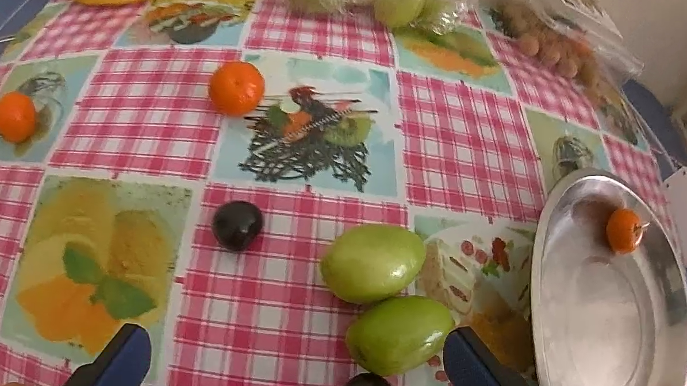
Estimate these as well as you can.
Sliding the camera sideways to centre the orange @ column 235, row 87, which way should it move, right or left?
left
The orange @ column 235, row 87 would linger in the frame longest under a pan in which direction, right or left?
left
